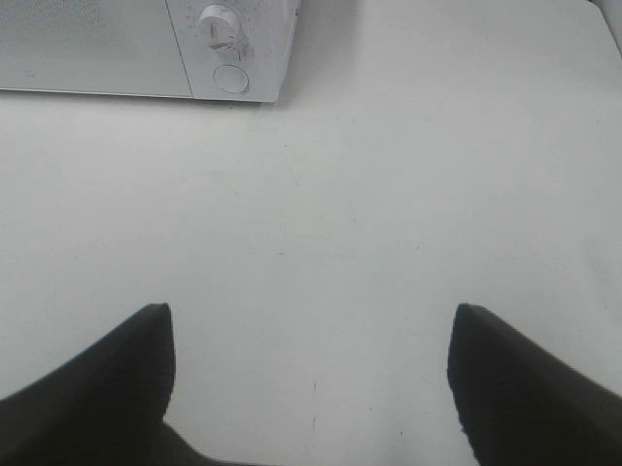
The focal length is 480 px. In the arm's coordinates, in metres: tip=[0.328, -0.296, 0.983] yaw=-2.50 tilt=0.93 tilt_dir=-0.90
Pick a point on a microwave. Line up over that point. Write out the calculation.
Microwave: pixel (187, 49)
Spot straight below the gripper: (316, 457)
Offset right in the image ≈ -0.119 m
Offset up in the image ≈ 0.351 m
Image right, in the arm's axes = (cos(yaw), sin(yaw)) = (cos(-2.50), sin(-2.50)) = (-0.801, -0.598)
Image up, in the arm's axes = (-sin(yaw), cos(yaw)) = (0.598, -0.801)
Move = offset right × image right + offset up × image up = -0.119 × (-0.801, -0.598) + 0.351 × (0.598, -0.801) = (0.305, -0.210) m
Target = tip + move = (0.328, -0.296) + (0.305, -0.210) = (0.633, -0.506) m
Length of the move = √(0.305² + (-0.210)²) = 0.370 m
Lined up before the move (within 0.02 m)? 0.370 ≥ 0.02, so no
